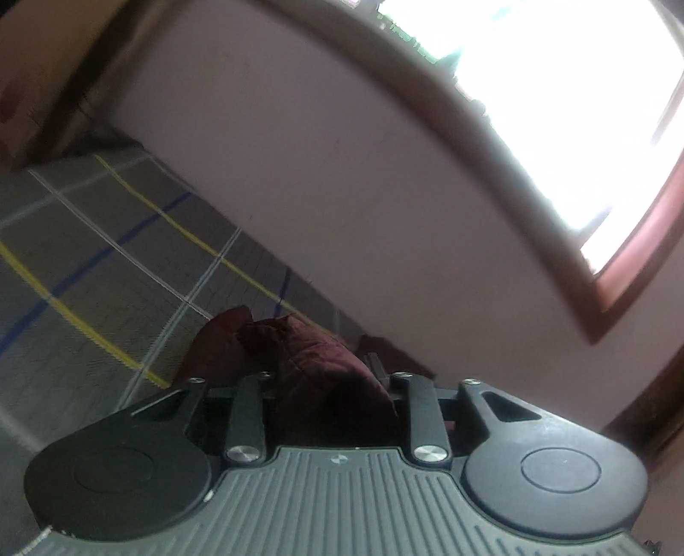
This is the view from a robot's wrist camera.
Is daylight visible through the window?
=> Yes, it is.
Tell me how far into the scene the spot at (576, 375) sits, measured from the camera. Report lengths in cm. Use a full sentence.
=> The distance from the camera to the spot at (576, 375) is 60.4 centimetres.
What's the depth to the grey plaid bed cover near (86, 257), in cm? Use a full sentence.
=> The grey plaid bed cover near (86, 257) sits 23.5 centimetres from the camera.
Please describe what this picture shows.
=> A gripper is positioned in front of a crumpled dark red cloth on a surface covered with checked fabric, beside a wall with a bright window.
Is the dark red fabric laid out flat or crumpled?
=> Crumpled
